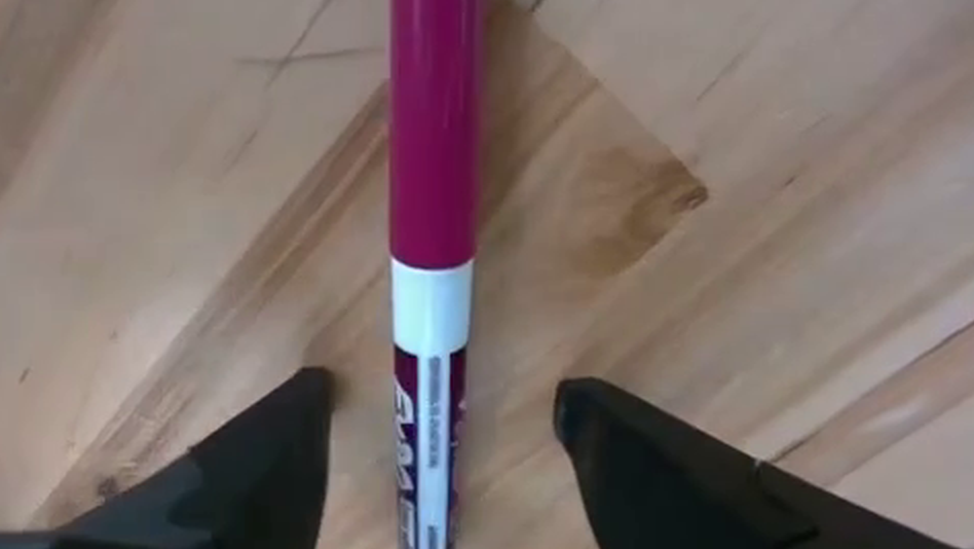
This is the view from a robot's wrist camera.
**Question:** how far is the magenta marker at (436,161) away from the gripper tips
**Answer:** approximately 5.5 centimetres

